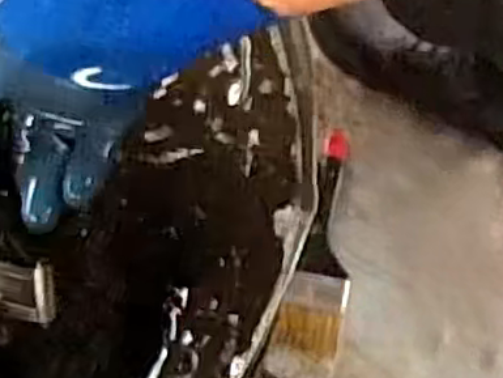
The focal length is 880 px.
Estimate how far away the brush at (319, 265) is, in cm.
79.3
